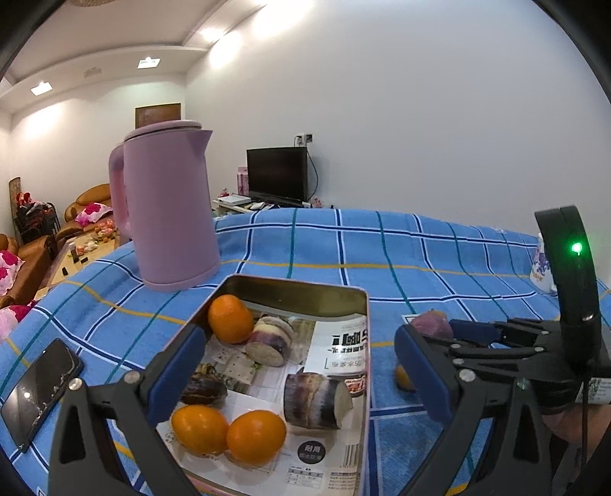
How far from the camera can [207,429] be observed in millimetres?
109

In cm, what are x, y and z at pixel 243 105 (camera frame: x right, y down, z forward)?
(-63.1, -175.0, 216.0)

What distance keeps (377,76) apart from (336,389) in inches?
69.17

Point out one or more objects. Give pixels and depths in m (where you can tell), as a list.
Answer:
- tall pink kettle (168,213): 0.265 m
- phone (38,385)

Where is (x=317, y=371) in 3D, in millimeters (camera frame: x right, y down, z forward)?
(16, 98, 189)

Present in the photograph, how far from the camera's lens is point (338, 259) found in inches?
14.31

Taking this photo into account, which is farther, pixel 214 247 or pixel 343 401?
pixel 214 247

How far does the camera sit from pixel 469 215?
1.094 m

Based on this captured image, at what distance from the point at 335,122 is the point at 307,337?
1.736 metres

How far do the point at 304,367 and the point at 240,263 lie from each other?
21.6cm

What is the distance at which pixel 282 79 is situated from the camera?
168.4 centimetres

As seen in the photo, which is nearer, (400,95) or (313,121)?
(400,95)

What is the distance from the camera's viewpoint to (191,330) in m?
0.100

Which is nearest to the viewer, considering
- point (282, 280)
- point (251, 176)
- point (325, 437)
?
point (325, 437)

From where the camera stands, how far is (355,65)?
1206 mm

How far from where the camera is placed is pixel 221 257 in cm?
39.6

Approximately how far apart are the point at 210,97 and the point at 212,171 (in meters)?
1.155

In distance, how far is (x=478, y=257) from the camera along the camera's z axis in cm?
36.1
